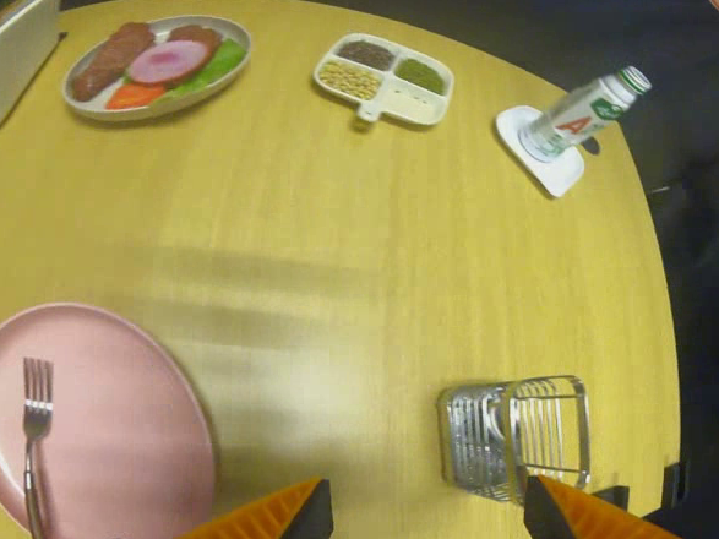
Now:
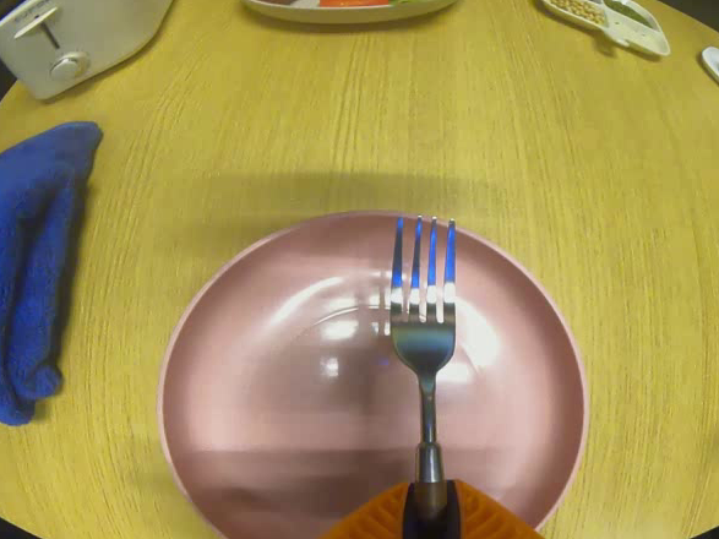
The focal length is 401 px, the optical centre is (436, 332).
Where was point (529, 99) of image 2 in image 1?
[242, 192]
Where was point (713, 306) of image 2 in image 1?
[401, 385]
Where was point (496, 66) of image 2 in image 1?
[229, 159]
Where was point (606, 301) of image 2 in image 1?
[258, 379]
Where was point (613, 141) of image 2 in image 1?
[314, 227]
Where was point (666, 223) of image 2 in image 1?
[349, 305]
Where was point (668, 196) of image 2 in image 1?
[361, 278]
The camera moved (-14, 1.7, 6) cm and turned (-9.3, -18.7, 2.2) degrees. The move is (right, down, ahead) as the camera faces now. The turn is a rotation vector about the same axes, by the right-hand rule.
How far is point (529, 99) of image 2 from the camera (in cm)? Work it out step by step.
In image 1: (242, 192)
Lens distortion: too large to triangulate
Estimated depth ≈ 24.4 cm
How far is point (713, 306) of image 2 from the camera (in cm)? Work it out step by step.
In image 1: (401, 385)
Lens distortion: too large to triangulate
Estimated depth ≈ 25.5 cm
